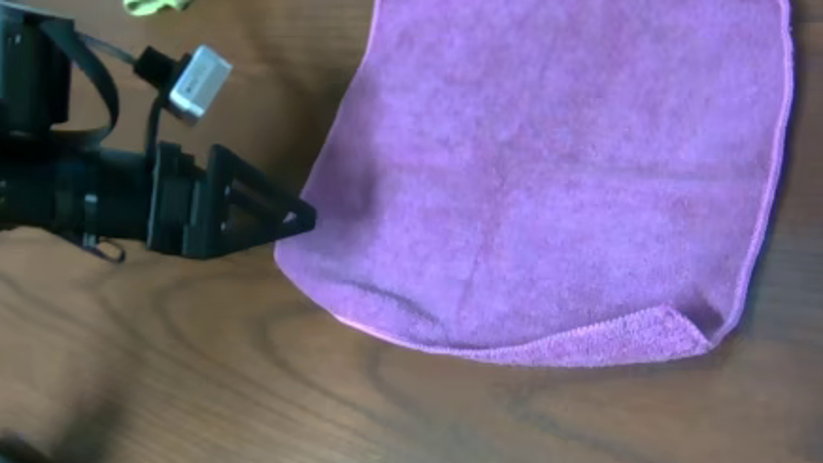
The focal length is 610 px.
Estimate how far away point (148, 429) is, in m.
0.473
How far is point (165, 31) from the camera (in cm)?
65.0
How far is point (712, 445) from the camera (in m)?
0.291
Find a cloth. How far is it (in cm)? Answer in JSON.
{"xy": [546, 174], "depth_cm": 37.9}
